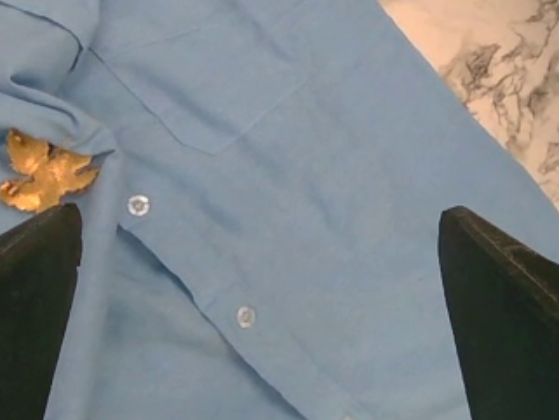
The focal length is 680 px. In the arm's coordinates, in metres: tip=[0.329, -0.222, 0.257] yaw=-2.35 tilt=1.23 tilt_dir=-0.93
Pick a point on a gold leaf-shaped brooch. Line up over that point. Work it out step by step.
Gold leaf-shaped brooch: pixel (44, 176)
Going straight down, the gripper lands at: (115, 294)
Offset right in the picture: about -0.036 m
Offset up in the picture: about 0.050 m
Picture right, in the arm's axes = (cos(yaw), sin(yaw)) = (cos(-2.35), sin(-2.35)) = (-0.703, -0.711)
Picture up, in the arm's axes = (-sin(yaw), cos(yaw)) = (0.711, -0.703)
Move = offset right * picture right + offset up * picture up = -0.036 * (-0.703, -0.711) + 0.050 * (0.711, -0.703) = (0.061, -0.010) m
New position = tip + move = (0.329, -0.222) + (0.061, -0.010) = (0.390, -0.232) m
Length of the move = sqrt(0.061^2 + (-0.010)^2) = 0.062 m
Lined up to begin with (within 0.02 m)? 0.062 >= 0.02, so no
